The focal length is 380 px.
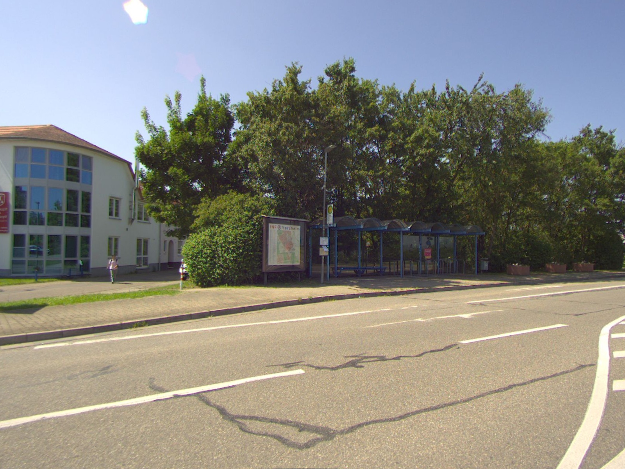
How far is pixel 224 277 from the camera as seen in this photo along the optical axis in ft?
49.9

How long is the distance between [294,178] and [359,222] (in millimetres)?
3584

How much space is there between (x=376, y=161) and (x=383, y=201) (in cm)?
245

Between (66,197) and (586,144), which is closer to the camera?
(66,197)

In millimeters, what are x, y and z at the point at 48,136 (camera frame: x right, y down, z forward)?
(-16552, -5901, 23816)

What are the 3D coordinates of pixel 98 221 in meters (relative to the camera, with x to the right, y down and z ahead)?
(-14.93, -0.85, 26.56)

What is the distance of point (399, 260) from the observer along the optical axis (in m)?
19.3

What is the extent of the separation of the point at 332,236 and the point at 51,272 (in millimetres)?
17991

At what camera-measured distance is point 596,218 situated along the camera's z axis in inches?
1158

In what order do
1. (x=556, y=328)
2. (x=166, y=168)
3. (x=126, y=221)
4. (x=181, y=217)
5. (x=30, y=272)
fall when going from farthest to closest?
(x=126, y=221) → (x=30, y=272) → (x=181, y=217) → (x=166, y=168) → (x=556, y=328)

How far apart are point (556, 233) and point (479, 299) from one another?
2536 centimetres

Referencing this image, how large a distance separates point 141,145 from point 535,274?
20.8 m

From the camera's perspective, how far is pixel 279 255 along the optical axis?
49.7ft

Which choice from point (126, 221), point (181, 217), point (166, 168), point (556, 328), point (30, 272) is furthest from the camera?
point (126, 221)

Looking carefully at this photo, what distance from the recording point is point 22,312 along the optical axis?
7.79 metres

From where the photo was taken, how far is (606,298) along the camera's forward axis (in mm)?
11251

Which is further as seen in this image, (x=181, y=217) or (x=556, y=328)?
(x=181, y=217)

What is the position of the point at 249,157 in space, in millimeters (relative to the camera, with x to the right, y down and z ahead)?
(-2785, -3239, 16755)

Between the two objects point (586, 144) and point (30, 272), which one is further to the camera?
point (586, 144)

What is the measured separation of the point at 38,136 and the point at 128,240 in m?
9.64

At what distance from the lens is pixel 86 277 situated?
23784 mm

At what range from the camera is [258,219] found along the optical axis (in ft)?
47.6

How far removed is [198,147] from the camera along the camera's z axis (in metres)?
17.6
